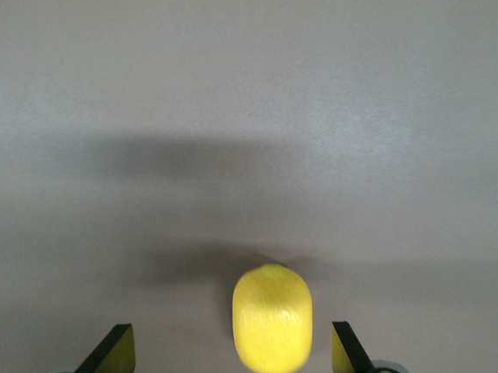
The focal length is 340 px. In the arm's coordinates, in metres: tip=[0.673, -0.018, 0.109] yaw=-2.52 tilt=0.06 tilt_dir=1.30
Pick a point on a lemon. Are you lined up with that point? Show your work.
Lemon: pixel (271, 299)
Where the gripper would land: (247, 256)
Error right in the image ≈ 0.020 m
Error up in the image ≈ -0.014 m
Image right, in the arm's axes = (cos(yaw), sin(yaw)) = (cos(-2.52), sin(-2.52)) = (-0.813, -0.582)
Image up, in the arm's axes = (-sin(yaw), cos(yaw)) = (0.582, -0.813)
Move = error right × image right + error up × image up = 0.020 × (-0.813, -0.582) + (-0.014) × (0.582, -0.813) = (-0.024, 0.000) m
New position = tip + move = (0.673, -0.018) + (-0.024, 0.000) = (0.649, -0.018) m
Distance to move = √((-0.024)² + 0.000²) = 0.024 m
Lined up (within 0.02 m)? 0.024 ≥ 0.02, so no
